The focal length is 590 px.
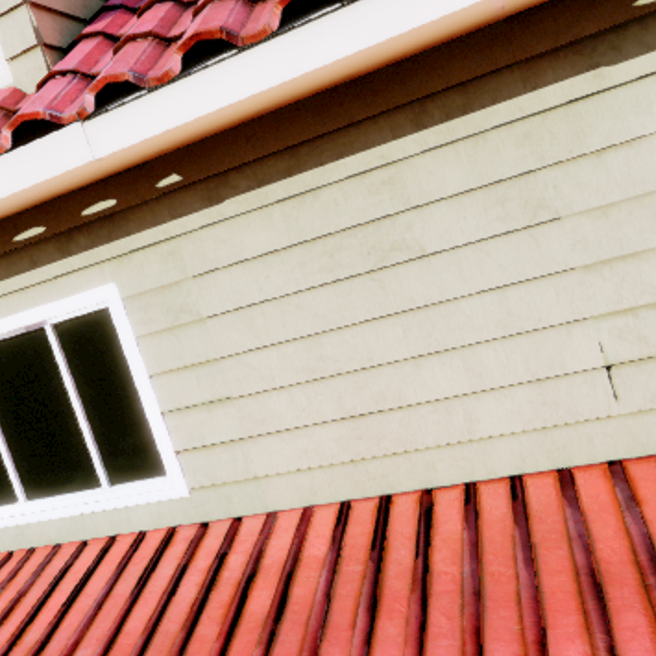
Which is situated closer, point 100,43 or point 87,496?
point 100,43

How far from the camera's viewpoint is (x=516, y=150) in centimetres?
272

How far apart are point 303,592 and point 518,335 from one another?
1.63 m

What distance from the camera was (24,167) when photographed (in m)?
2.93

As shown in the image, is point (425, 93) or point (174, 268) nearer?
point (425, 93)

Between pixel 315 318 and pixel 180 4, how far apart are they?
194 cm

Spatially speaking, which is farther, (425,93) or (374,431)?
(374,431)

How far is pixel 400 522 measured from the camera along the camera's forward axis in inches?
126

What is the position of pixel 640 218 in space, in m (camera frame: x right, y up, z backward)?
(1.42, 0.51, -2.67)

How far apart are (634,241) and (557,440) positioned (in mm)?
1058

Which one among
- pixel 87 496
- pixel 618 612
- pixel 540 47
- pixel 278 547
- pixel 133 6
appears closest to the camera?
pixel 618 612

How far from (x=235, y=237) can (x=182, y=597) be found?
1.94 m

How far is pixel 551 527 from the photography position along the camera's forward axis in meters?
2.81

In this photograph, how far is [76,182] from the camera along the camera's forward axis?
3240mm

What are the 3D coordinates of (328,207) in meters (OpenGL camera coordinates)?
(0.00, 0.65, -3.06)

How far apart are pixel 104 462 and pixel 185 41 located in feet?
9.08

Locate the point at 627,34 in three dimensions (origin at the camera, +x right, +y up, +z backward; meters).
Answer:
(1.31, 1.30, -2.47)

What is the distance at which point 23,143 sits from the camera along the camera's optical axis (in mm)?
3448

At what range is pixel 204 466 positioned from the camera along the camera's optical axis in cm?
373

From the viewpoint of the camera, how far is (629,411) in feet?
9.57

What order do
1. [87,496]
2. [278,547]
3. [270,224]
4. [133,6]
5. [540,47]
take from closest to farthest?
[540,47], [270,224], [278,547], [133,6], [87,496]

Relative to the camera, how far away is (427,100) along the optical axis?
109 inches

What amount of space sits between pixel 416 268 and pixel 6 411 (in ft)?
9.91
